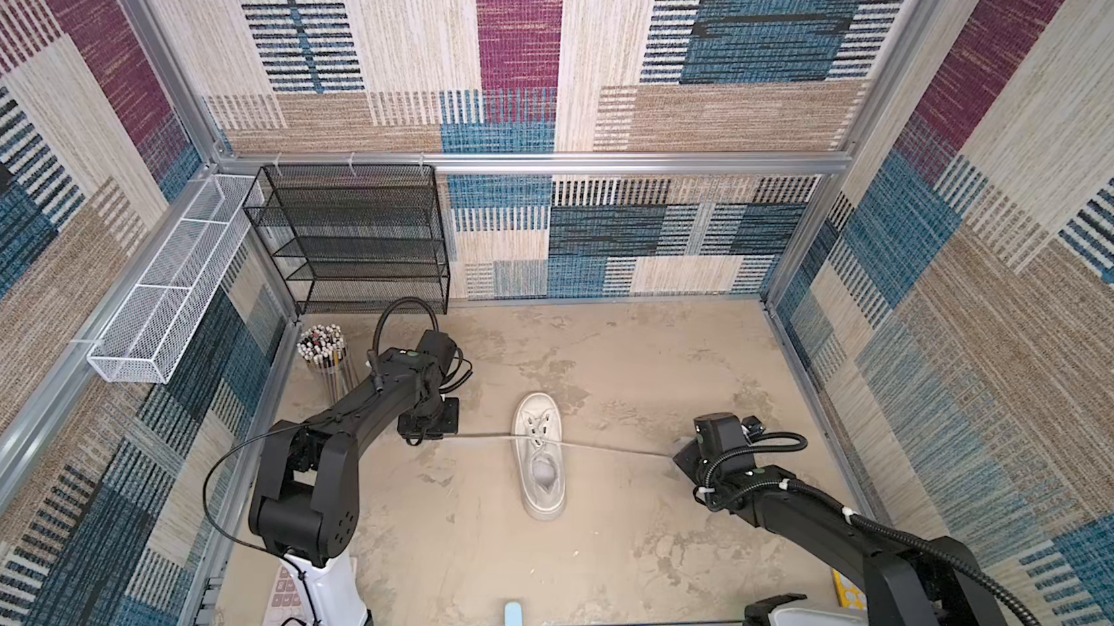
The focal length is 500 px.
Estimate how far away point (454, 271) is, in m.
1.192
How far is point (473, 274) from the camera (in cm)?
120.2
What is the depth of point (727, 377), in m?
1.087
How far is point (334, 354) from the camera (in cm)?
90.7
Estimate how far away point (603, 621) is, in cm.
79.2
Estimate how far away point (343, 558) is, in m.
0.581
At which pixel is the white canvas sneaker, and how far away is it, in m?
(539, 441), 0.910 m
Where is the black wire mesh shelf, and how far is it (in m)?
(352, 236), 1.114 m
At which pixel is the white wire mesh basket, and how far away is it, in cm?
(155, 319), 74.1 cm
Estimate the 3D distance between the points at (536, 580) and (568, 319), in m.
0.589
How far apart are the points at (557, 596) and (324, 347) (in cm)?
58.6
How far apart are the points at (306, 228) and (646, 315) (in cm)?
80.3
